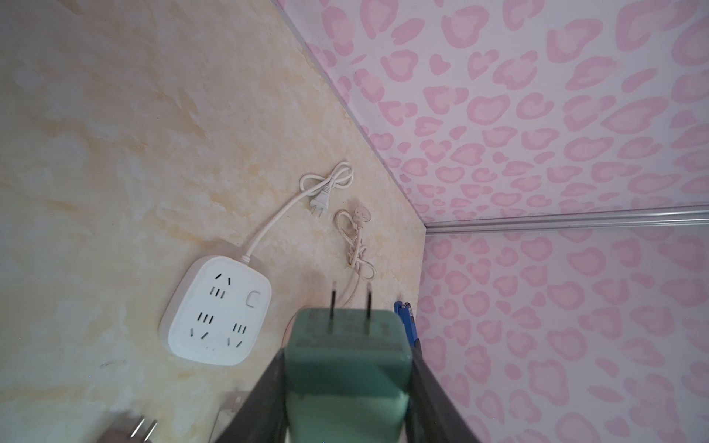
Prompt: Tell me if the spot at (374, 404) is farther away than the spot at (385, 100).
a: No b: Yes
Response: a: No

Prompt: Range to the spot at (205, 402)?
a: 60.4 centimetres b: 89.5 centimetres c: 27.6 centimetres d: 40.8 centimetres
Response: c: 27.6 centimetres

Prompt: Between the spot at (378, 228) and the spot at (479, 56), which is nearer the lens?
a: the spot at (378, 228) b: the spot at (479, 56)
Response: b: the spot at (479, 56)

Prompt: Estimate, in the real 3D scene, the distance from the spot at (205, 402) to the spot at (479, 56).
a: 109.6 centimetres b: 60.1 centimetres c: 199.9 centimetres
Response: b: 60.1 centimetres

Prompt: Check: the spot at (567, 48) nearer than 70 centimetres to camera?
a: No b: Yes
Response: b: Yes

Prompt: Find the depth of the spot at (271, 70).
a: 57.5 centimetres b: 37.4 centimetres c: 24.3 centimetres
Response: b: 37.4 centimetres

